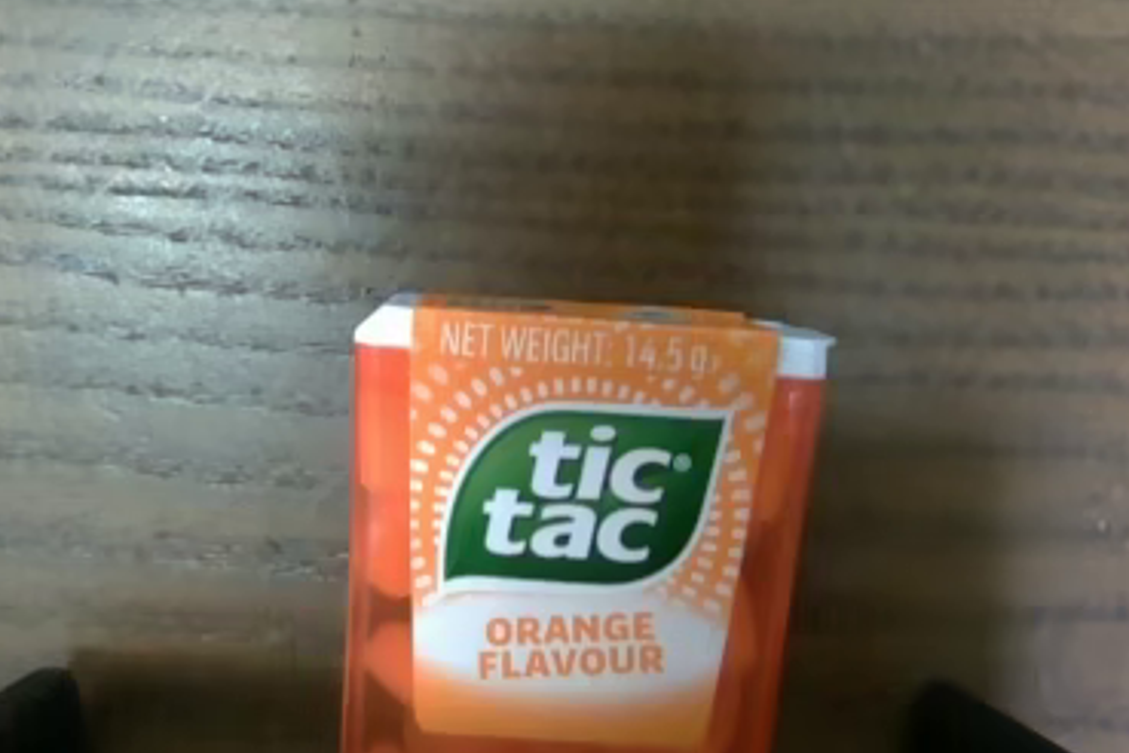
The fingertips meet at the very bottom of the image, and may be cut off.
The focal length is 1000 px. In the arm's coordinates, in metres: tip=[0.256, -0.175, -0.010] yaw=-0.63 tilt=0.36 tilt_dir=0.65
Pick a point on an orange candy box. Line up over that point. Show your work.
Orange candy box: at (585, 625)
Where the gripper would land: (476, 738)
Error right in the picture ≈ 0.008 m
Error up in the picture ≈ 0.019 m
Picture right, in the arm's axes = (cos(yaw), sin(yaw)) = (cos(-0.63), sin(-0.63)) = (0.808, -0.589)
Picture up, in the arm's axes = (-sin(yaw), cos(yaw)) = (0.589, 0.808)
Move = error right × picture right + error up × picture up = 0.008 × (0.808, -0.589) + 0.019 × (0.589, 0.808) = (0.018, 0.011) m
New position = tip + move = (0.256, -0.175) + (0.018, 0.011) = (0.274, -0.164) m
Distance to move = √(0.018² + 0.011²) = 0.021 m
Lined up already (within 0.02 m)? 0.021 ≥ 0.02, so no
